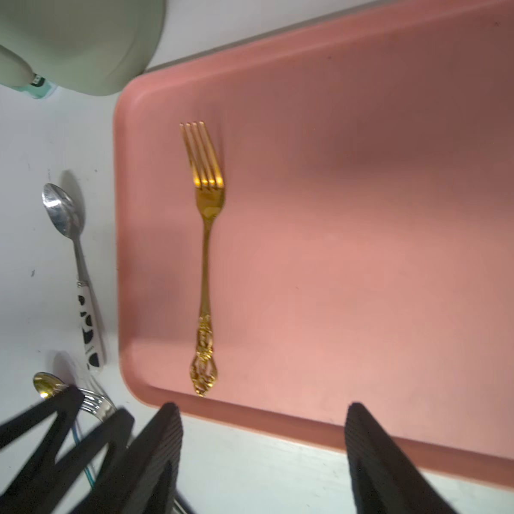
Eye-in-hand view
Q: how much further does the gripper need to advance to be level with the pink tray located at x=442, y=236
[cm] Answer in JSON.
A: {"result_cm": 10.5}
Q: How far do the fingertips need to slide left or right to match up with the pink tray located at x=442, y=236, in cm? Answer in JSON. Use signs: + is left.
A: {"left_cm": -11.2}
